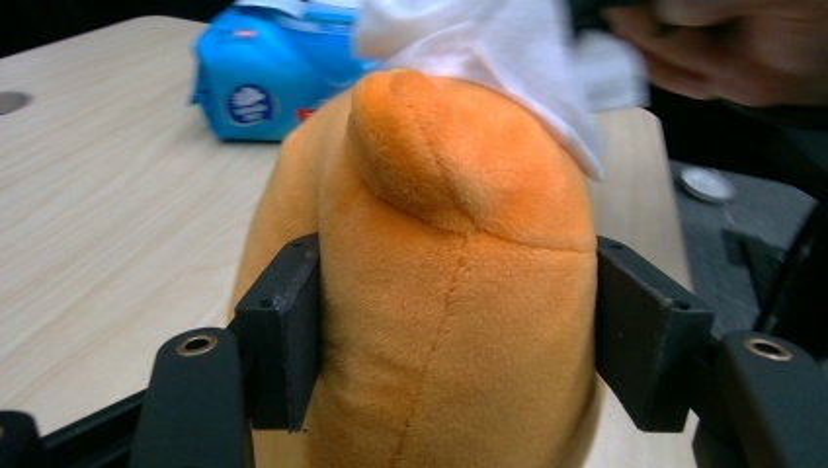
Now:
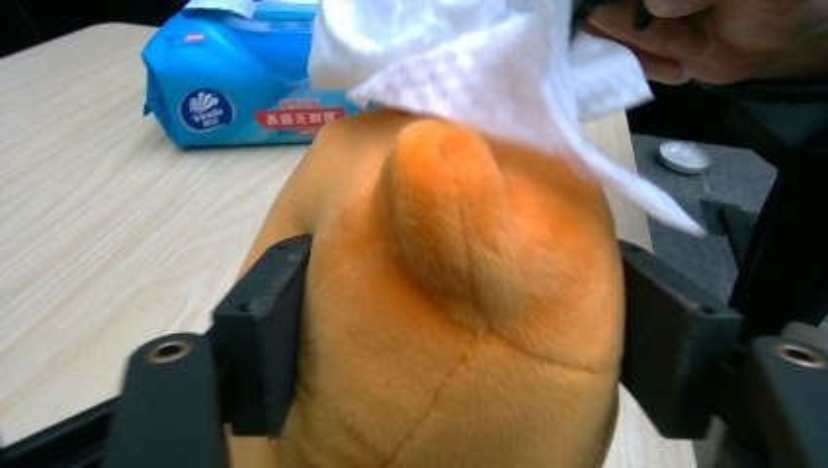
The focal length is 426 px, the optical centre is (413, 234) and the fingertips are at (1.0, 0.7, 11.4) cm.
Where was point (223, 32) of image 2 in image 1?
[273, 30]
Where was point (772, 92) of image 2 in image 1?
[809, 119]
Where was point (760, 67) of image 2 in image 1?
[796, 92]
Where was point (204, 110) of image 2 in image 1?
[248, 104]
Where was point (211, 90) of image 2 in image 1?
[257, 86]
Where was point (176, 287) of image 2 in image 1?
[212, 276]
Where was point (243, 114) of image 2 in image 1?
[285, 110]
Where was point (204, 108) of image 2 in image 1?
[249, 102]
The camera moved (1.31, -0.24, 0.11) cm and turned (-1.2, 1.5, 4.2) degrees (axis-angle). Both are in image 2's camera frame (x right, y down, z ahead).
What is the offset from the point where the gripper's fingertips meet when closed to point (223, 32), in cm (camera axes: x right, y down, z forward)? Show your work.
Same point in image 1: (273, 30)
Lens distortion: small
Without the rotation = (273, 30) rotated by (1.2, -1.5, -4.2) degrees = (244, 28)
Shift in x = 244 − 223 = 21 px
Pixels from centre = 244 − 413 = -169 px
Depth = (focal length × move right − pixels from centre × move ahead) ÷ shift = (426 × 1.31 − (-169) × 0.11) ÷ 21 = (558.06 − (-18.59)) ÷ 21 = 576.65 ÷ 21 = 27.5 cm
Right of the camera ≈ -12.4 cm
Down from the camera ≈ -13.2 cm
From the fingertips = (right, down, depth) − fingertips = (-12.4, -13.2, 27.5) − (1.0, 0.7, 11.4) = (-13.4, -13.9, 16.1) cm
Is that point where the fingertips would close? no
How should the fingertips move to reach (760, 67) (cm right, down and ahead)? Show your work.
Same point in image 1: (796, 92)
Lens distortion: small
Without the rotation = (796, 92) rotated by (1.2, -1.5, -4.2) degrees = (768, 58)
Shift in y = 58 − 67 = -9 px, too small to triangulate
Estimated depth ≈ 17.7 cm
Right of the camera ≈ 14.6 cm
Down from the camera ≈ -7.0 cm
From the fingertips = (right, down, depth) − fingertips = (14.6, -7.0, 17.7) − (1.0, 0.7, 11.4) = (13.6, -7.7, 6.3) cm
Is that point where the fingertips would close? no
